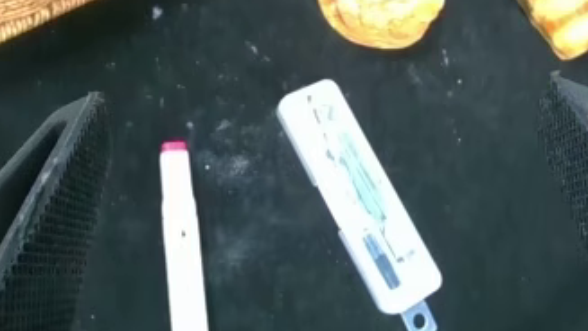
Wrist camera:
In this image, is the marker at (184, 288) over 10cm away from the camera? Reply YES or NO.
YES
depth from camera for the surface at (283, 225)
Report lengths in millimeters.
304mm
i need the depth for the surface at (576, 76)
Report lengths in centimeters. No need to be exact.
39cm
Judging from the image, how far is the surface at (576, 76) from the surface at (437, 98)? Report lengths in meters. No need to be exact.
0.11m
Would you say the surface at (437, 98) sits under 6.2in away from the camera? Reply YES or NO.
NO
